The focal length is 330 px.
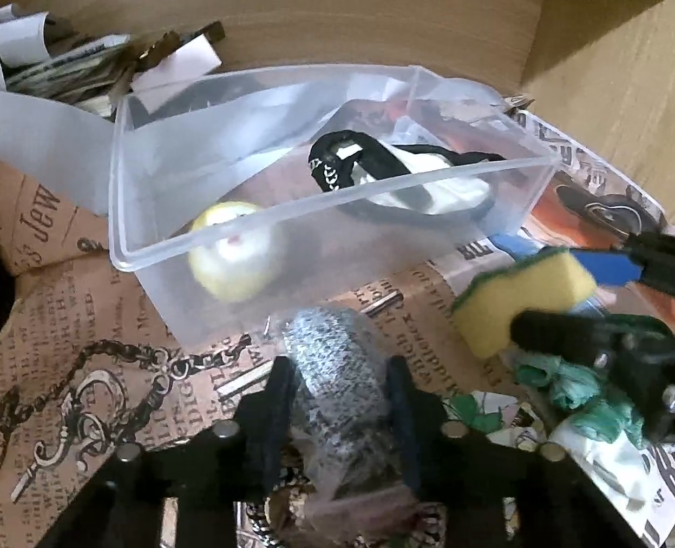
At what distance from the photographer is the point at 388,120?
11.98 inches

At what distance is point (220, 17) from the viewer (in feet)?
0.766

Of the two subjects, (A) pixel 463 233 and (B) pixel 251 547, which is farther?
(A) pixel 463 233

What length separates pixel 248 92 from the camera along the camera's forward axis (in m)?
0.224

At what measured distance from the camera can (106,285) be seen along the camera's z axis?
0.163m

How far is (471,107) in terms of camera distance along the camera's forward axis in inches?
9.06

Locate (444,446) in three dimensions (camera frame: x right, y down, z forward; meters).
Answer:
(0.027, 0.043, 0.071)

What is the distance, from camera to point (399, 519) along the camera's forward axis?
0.089 m

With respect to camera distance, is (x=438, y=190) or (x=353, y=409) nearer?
(x=353, y=409)

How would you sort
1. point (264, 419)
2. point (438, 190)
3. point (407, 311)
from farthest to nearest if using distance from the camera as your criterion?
point (407, 311) → point (438, 190) → point (264, 419)

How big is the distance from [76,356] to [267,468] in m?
0.137

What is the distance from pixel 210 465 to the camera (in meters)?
0.064

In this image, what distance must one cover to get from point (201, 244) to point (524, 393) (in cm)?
14.4

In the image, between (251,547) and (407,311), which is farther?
(407,311)

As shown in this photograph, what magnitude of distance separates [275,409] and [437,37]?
1.391 ft

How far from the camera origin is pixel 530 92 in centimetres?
38.4

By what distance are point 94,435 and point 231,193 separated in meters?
0.176

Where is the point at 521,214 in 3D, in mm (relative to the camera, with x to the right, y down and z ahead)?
(137, -45, 219)

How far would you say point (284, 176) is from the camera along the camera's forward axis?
9.51 inches

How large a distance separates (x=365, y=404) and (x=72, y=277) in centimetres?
18.4

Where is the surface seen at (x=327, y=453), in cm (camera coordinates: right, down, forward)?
(-0.3, 5.7, 9.5)

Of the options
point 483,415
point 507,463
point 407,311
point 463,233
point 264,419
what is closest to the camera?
point 507,463

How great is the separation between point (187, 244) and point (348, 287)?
0.317 feet
